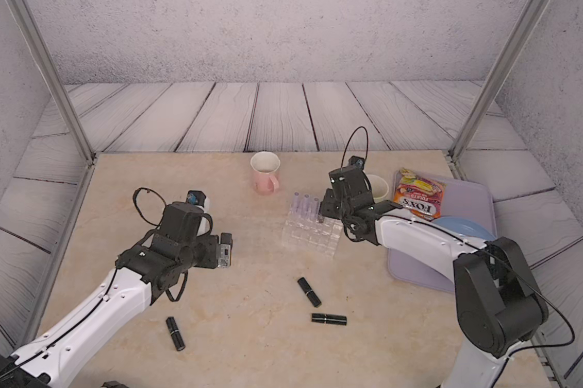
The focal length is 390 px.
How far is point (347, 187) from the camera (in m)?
0.745
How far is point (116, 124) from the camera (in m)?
1.190
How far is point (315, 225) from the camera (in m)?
1.029
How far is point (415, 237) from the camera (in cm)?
59.8
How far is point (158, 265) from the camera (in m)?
0.579
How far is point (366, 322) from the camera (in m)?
0.889
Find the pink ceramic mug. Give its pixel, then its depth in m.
(266, 164), 1.086 m
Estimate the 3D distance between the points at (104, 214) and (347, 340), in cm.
71.4
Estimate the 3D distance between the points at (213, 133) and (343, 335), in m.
0.686
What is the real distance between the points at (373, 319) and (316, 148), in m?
0.569
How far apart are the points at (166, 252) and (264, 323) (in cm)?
37.1
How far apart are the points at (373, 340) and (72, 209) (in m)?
0.898
